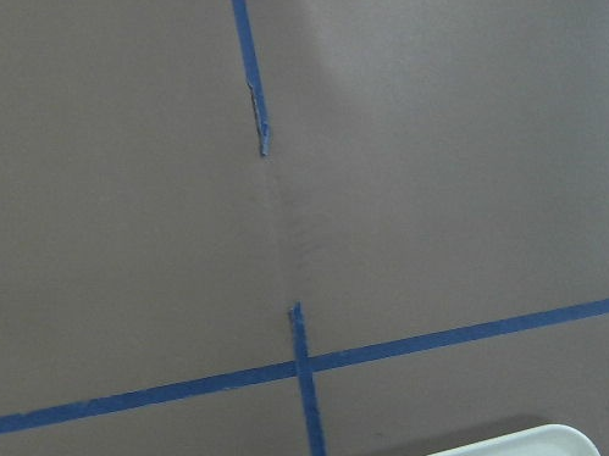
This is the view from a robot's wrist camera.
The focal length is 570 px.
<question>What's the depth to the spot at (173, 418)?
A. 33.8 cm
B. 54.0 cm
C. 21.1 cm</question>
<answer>A</answer>
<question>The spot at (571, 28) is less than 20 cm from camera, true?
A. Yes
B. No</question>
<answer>B</answer>
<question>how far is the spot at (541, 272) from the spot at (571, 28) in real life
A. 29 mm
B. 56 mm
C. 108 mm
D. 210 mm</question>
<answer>D</answer>
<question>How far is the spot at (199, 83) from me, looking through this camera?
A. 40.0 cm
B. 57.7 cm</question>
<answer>A</answer>
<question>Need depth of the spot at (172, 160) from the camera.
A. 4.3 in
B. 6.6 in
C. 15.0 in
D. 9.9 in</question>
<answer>C</answer>
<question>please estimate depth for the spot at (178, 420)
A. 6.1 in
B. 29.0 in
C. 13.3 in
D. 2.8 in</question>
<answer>C</answer>
